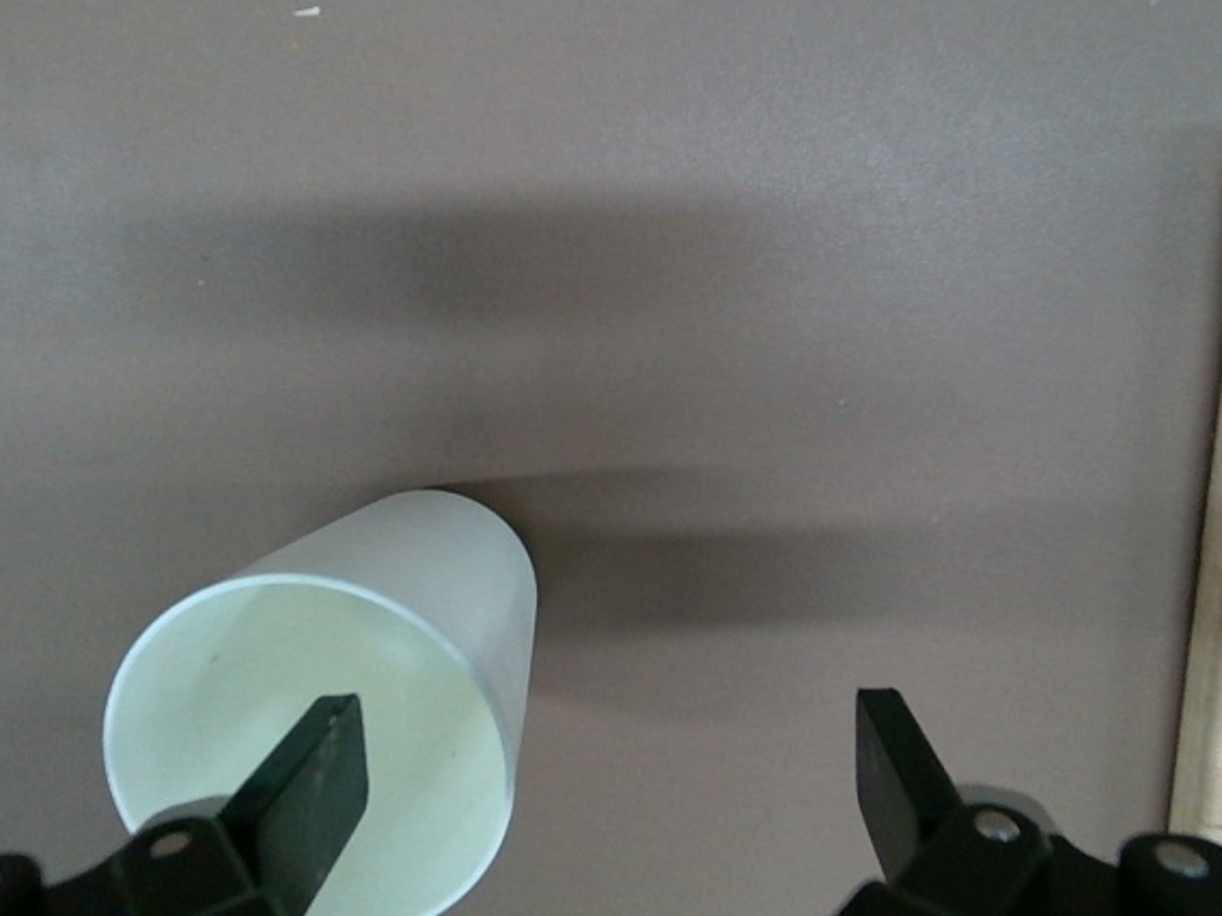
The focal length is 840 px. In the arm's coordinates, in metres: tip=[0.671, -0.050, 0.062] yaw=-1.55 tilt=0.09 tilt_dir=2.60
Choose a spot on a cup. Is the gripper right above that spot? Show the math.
Cup: at (434, 572)
Where the gripper would land: (633, 576)
Offset right in the image ≈ -0.034 m
Offset up in the image ≈ 0.026 m
Image right, in the arm's axes = (cos(yaw), sin(yaw)) = (cos(-1.55), sin(-1.55)) = (0.021, -1.000)
Image up, in the arm's axes = (-sin(yaw), cos(yaw)) = (1.000, 0.021)
Move = offset right * image right + offset up * image up = -0.034 * (0.021, -1.000) + 0.026 * (1.000, 0.021) = (0.025, 0.035) m
New position = tip + move = (0.671, -0.050) + (0.025, 0.035) = (0.696, -0.015) m
Length of the move = sqrt(0.025^2 + 0.035^2) = 0.043 m
Lined up (within 0.02 m)? 0.043 >= 0.02, so no
